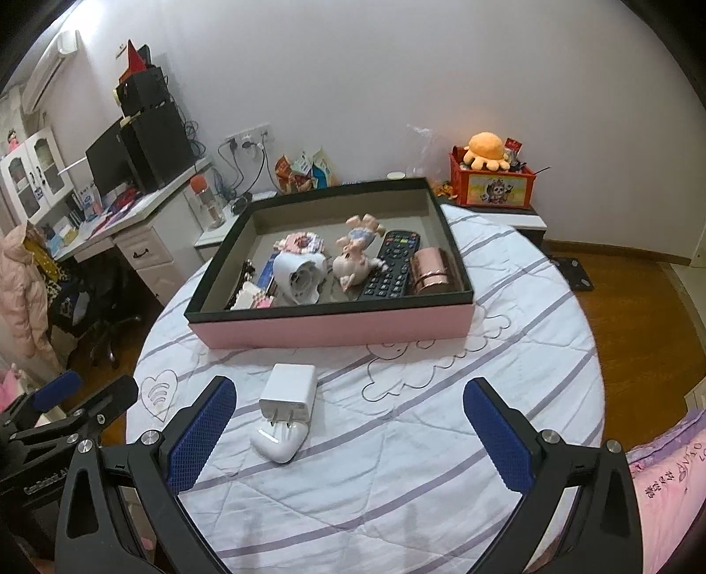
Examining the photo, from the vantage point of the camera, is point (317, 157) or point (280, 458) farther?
point (317, 157)

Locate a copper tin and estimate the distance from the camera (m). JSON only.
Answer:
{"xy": [430, 270], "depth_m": 0.243}

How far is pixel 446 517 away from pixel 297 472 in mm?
120

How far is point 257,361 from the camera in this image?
0.264 meters

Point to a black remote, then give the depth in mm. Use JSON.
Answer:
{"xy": [391, 265], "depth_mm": 298}

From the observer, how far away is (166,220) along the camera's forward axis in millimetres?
896

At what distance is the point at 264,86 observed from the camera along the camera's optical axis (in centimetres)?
85.8

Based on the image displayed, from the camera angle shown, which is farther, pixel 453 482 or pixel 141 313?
pixel 141 313

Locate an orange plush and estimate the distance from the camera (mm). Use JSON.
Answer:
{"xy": [485, 149], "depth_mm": 810}

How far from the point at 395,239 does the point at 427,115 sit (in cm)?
93.2

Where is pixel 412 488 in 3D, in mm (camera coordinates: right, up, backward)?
(48, -136, -162)

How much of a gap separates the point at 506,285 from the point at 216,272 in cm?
34.6

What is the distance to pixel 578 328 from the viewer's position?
21.3 centimetres

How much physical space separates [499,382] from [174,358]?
353 mm

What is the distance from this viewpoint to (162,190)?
878 mm

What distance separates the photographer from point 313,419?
0.217 metres

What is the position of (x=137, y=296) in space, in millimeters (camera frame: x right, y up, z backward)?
(-1652, 53, -1681)

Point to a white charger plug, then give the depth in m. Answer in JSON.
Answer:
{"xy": [289, 393], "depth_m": 0.202}

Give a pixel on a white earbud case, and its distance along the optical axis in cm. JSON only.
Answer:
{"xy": [278, 442], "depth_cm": 19.0}

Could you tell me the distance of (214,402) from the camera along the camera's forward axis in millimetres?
89

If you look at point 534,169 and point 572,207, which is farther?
point 572,207

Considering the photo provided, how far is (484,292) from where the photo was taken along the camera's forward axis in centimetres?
27.2
